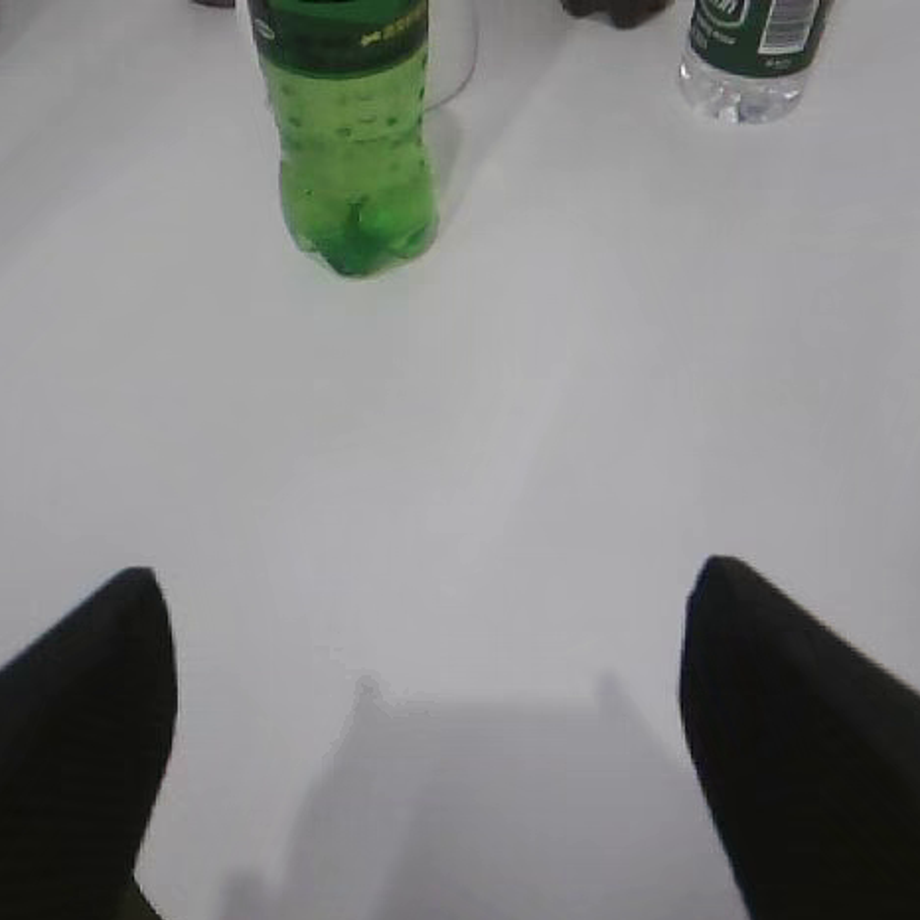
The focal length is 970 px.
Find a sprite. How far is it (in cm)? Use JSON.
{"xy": [342, 60], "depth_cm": 30.3}
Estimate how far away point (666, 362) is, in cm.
35.4
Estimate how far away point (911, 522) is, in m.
0.314
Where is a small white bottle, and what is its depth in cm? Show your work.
Position in the image: (749, 48)
Opposite edges: (684, 61), (812, 61)
Apparent span = 812 - 684 = 128 px
Actual span ≈ 5.4 cm
Distance = focal length × actual span / apparent span = 970 × 5.4 / 128 = 40.9 cm
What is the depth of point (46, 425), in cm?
34.4
